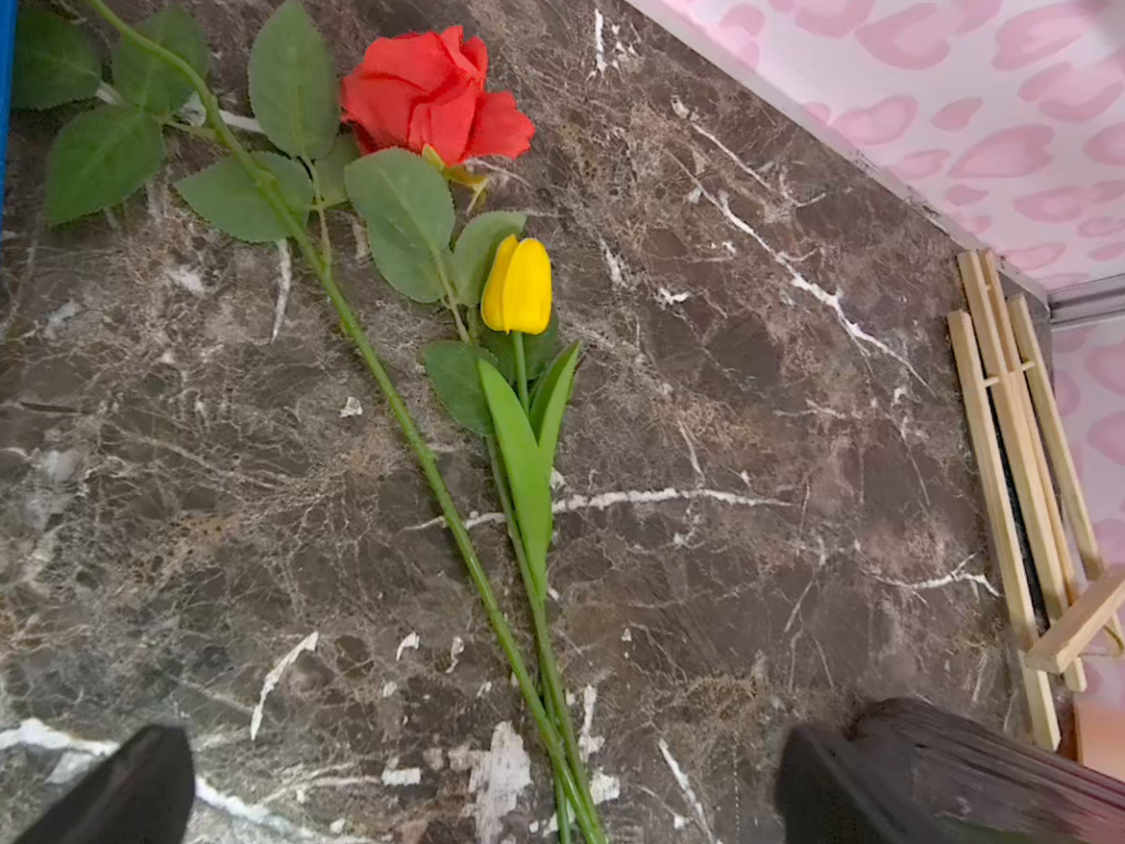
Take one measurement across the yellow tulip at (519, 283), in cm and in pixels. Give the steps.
Physical size: about 4.3 cm
Edge pixels: (511, 333), (528, 238)
Size in pixels = sqrt((528 - 511)^2 + (333 - 238)^2) = 97 px
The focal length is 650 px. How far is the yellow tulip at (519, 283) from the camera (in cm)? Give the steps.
Distance from the camera = focal length * physical size / size in pixels = 650 * 4.3 / 97 = 28.8 cm
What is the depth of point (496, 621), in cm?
30.7
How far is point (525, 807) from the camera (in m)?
0.31
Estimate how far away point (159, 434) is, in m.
0.25
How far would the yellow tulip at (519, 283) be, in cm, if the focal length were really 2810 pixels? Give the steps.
Distance from the camera = focal length * physical size / size in pixels = 2810 * 4.3 / 97 = 124.6 cm
